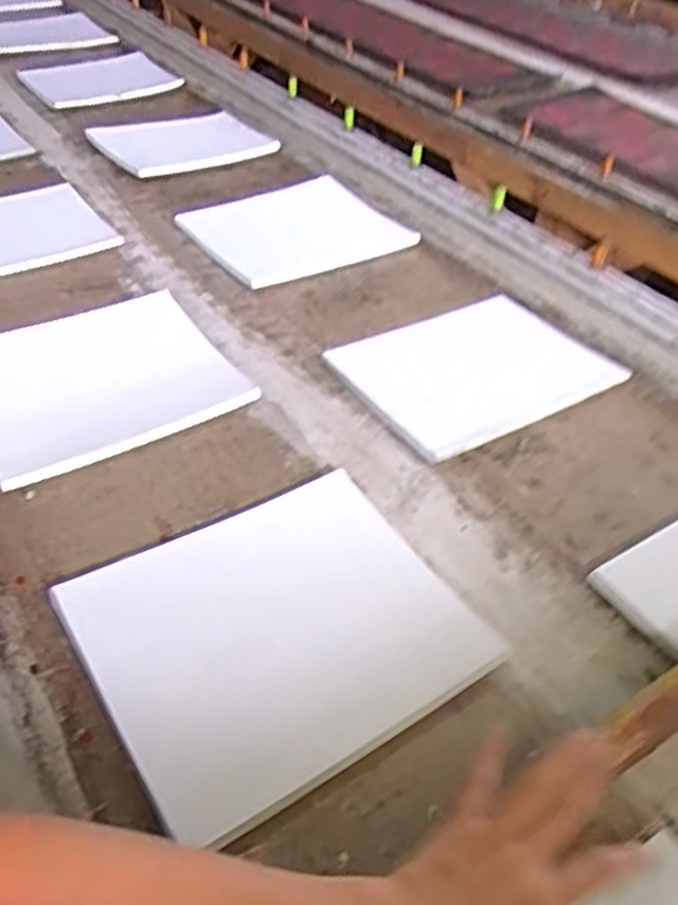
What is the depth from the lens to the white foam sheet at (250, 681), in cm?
59.4
